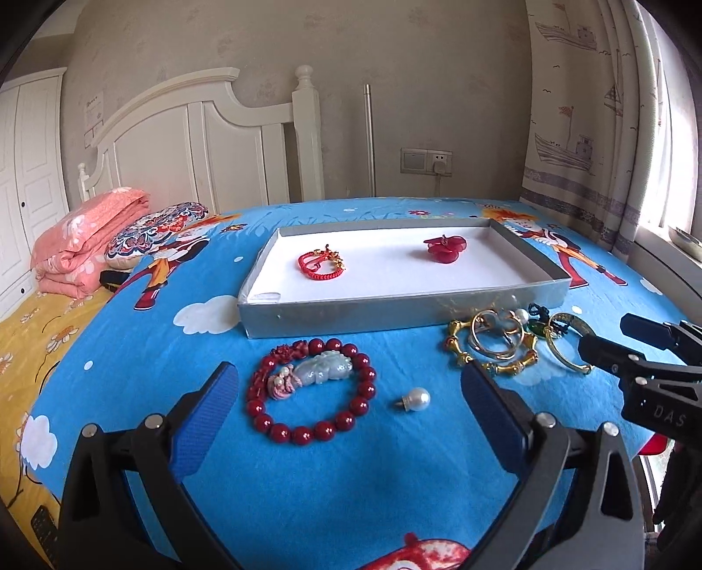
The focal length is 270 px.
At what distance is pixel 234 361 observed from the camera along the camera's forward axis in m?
0.177

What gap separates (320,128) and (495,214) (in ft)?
2.064

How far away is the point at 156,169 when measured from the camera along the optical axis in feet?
2.829

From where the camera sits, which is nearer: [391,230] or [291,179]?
[391,230]

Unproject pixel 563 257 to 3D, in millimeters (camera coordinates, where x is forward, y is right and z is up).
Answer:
(301, 309, 45)

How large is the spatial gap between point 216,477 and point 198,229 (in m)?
0.443

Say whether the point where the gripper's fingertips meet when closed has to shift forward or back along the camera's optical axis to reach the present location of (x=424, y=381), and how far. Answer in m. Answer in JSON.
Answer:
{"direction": "forward", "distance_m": 0.027}

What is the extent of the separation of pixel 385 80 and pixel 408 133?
19.9 centimetres

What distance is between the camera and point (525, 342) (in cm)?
16.9

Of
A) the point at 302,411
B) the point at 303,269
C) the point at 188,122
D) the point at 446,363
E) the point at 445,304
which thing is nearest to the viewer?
the point at 302,411

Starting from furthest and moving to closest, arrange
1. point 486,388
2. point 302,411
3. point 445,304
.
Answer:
point 445,304
point 302,411
point 486,388

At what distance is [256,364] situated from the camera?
6.88 inches

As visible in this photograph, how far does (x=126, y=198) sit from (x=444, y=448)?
128.9cm

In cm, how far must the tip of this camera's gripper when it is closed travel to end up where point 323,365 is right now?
3.3

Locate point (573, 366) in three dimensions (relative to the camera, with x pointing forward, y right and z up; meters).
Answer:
(0.139, 0.161, -0.056)

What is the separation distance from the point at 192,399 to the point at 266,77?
102.3 centimetres

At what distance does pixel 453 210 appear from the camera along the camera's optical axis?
1.578 feet

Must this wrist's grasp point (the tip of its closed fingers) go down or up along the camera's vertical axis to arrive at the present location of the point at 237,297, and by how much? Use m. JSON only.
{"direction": "up", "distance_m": 0.026}

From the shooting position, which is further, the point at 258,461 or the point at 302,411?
the point at 302,411

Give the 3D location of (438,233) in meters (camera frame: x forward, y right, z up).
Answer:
(0.333, 0.115, 0.071)

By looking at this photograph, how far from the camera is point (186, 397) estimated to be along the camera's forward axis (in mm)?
78

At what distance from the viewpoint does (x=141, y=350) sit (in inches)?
7.18

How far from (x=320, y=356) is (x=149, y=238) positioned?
66.5cm

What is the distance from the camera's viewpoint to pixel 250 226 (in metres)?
0.435

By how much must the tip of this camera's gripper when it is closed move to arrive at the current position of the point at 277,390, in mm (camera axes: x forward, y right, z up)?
(12, -41, -23)

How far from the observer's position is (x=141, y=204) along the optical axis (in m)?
0.899

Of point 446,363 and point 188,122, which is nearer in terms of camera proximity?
point 446,363
